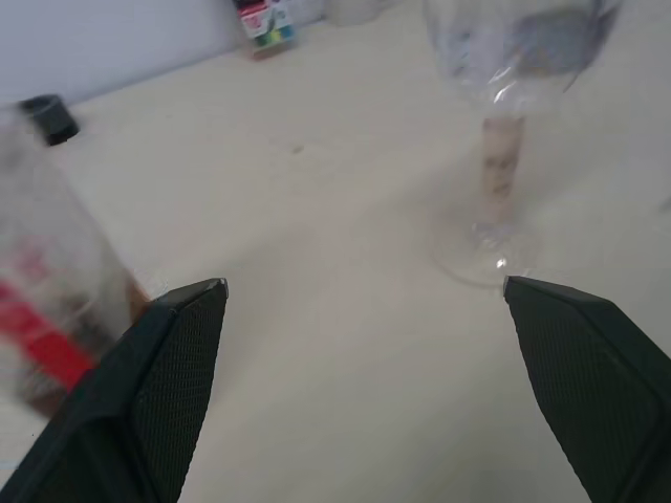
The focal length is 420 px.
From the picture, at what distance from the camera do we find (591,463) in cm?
7.0

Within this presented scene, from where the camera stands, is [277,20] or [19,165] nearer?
[19,165]

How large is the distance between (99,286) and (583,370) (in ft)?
0.474

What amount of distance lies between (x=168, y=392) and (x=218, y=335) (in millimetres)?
29

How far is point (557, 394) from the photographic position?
8.0cm

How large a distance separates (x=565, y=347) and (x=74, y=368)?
0.137 meters

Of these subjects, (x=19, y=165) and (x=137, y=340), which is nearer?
(x=137, y=340)

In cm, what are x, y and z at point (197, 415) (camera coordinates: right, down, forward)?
(-2.7, 3.2, 8.0)

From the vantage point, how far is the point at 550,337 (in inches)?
3.26

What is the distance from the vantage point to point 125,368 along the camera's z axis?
6.2cm

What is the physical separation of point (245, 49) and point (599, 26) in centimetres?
50.8

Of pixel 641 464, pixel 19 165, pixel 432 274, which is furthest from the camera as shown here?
pixel 432 274

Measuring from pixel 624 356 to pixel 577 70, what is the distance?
131 millimetres

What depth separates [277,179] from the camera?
1.023ft

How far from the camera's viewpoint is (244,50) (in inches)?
22.35

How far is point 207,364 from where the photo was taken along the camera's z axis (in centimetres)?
8.7

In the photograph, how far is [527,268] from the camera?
0.210m

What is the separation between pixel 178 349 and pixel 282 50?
1.834ft

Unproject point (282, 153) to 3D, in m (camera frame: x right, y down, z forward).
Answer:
(-0.044, -0.080, 0.339)

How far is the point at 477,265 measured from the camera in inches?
8.55

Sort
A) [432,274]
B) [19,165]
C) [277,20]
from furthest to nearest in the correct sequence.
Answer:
[277,20] > [432,274] > [19,165]

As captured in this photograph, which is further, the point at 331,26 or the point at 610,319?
the point at 331,26

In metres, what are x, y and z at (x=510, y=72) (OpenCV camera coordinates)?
(0.065, -0.068, 0.158)
